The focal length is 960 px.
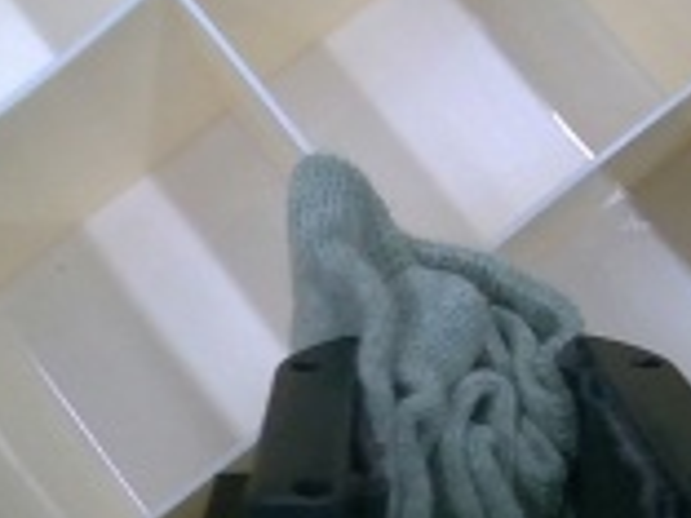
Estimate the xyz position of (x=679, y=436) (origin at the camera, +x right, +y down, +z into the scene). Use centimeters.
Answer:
(2.8, 1.5, 7.8)

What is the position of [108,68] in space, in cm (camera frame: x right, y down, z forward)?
(-3.4, -2.7, 14.3)

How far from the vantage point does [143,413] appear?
0.559 ft

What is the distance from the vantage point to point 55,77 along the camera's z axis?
13.6cm

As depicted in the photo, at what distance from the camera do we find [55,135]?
0.487 feet

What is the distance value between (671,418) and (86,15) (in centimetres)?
14.2

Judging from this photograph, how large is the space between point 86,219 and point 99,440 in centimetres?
4.0

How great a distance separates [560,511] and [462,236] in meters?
0.082

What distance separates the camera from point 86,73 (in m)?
0.141

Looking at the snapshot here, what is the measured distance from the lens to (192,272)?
0.175 meters

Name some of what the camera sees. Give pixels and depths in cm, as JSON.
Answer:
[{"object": "bunched grey sock", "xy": [454, 462], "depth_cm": 9.3}]

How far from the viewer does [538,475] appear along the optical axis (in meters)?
0.094

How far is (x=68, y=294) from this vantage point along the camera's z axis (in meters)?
0.176

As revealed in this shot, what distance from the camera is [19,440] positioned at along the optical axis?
155 millimetres

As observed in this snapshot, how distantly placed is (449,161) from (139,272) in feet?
0.194
